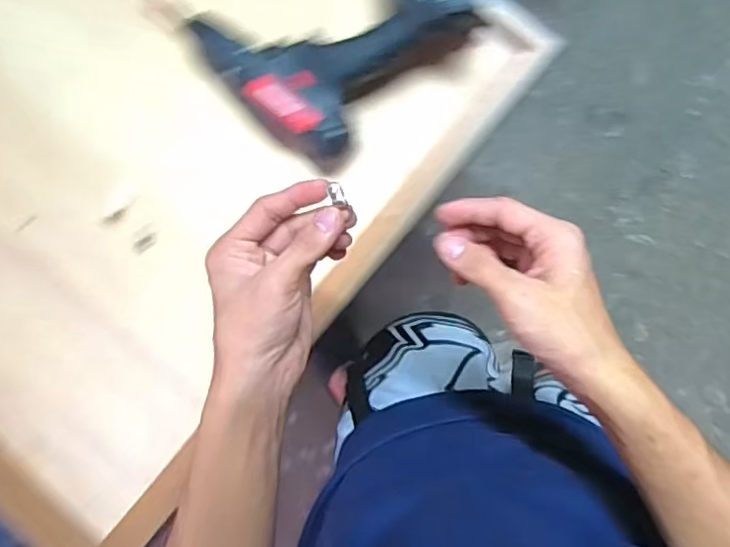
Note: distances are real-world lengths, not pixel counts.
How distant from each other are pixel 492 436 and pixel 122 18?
0.55 m

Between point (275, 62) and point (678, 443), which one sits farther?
point (275, 62)

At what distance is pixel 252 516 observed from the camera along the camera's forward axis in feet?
1.17

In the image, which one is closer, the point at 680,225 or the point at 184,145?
the point at 184,145

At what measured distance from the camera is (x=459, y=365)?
0.65m

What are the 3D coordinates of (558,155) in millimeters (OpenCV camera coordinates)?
(416, -255, 1238)

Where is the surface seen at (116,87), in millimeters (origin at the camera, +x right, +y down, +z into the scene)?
(-254, -193, 629)

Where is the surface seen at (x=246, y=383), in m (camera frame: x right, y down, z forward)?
(-0.064, 0.060, 0.346)

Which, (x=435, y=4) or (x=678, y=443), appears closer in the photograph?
(x=678, y=443)

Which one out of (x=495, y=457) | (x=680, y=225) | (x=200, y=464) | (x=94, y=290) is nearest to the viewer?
(x=200, y=464)

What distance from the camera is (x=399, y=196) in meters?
0.54

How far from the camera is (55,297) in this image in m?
0.62

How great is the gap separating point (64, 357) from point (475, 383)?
40.7 cm

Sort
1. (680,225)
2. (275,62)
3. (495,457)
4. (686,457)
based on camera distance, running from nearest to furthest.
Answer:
(686,457)
(495,457)
(275,62)
(680,225)

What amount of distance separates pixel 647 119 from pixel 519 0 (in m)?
0.38

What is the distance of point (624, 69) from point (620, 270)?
0.43 metres

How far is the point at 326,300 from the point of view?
56.0 cm

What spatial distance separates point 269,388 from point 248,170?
1.074 ft

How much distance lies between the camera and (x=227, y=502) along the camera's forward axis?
0.35 m

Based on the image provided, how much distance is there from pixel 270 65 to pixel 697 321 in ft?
3.72

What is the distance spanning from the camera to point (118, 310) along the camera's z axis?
0.61m

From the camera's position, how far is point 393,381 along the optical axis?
651mm

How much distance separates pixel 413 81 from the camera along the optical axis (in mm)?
553
